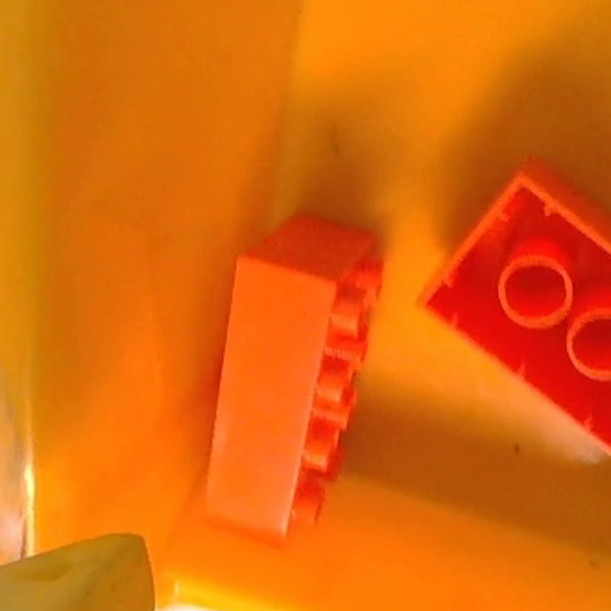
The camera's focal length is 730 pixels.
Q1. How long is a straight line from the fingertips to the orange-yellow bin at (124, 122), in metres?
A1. 0.069 m

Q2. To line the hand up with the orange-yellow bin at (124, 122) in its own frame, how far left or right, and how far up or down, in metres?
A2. left: 0.036 m, up: 0.051 m

